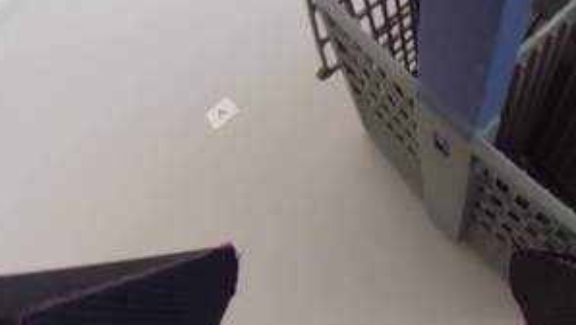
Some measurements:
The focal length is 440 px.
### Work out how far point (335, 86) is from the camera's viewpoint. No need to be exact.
Looks like 25 cm.

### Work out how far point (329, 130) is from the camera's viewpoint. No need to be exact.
Looks like 24 cm.

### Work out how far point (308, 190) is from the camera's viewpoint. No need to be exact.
Looks like 23 cm.

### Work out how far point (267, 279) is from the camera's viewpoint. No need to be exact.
Looks like 22 cm.

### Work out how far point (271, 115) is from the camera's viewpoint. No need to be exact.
Looks like 25 cm.

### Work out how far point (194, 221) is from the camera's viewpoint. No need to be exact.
Looks like 24 cm.

